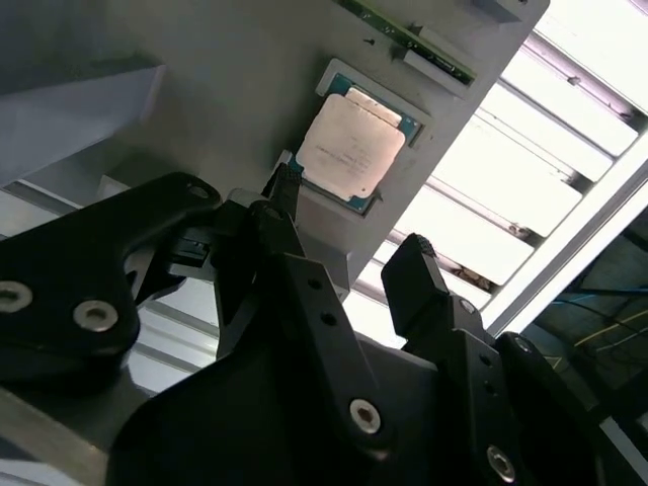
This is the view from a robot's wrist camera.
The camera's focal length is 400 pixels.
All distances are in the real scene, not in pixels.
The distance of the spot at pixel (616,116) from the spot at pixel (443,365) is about 193 millimeters.
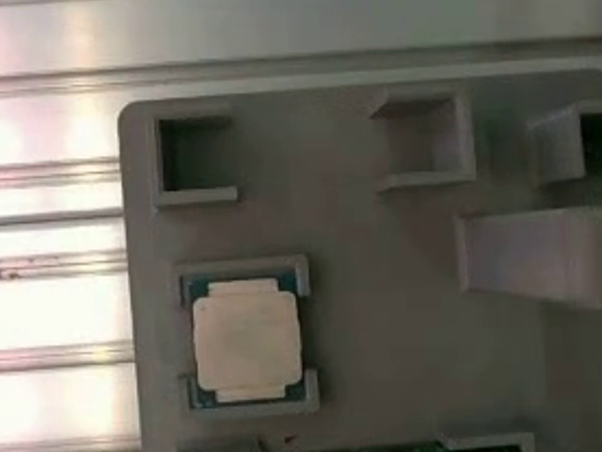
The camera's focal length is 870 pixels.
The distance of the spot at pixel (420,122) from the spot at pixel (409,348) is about 97 millimeters.
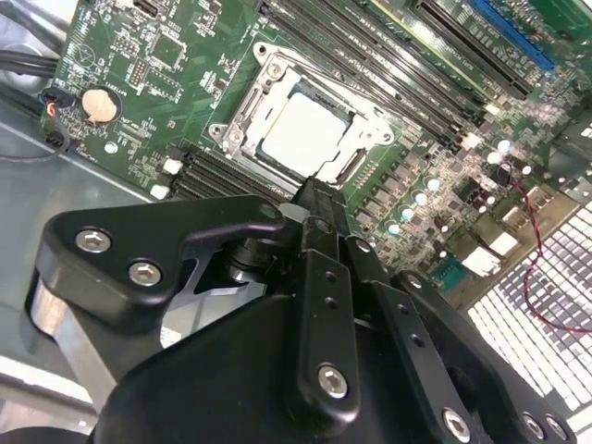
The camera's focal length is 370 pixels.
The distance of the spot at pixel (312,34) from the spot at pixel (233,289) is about 162 millimeters.
